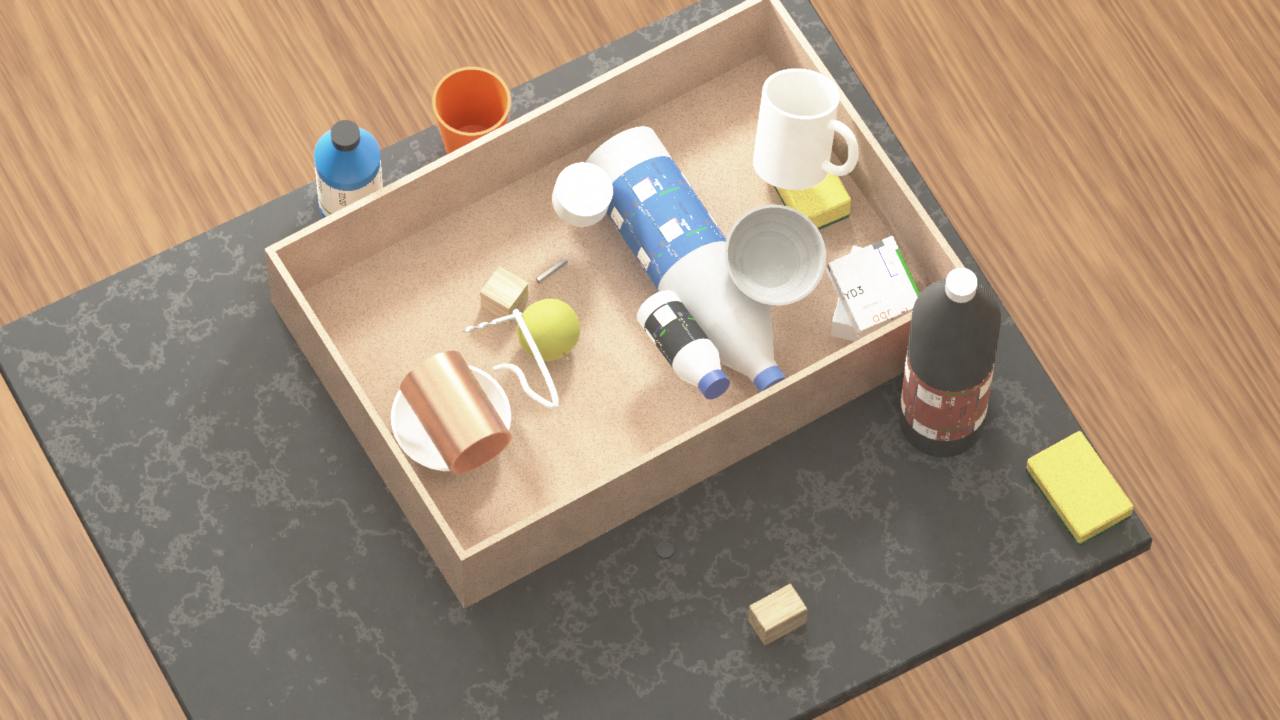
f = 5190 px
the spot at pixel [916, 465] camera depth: 5.28m
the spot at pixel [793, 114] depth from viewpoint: 5.33m
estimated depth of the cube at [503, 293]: 5.32m
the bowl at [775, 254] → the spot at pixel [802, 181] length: 0.08m
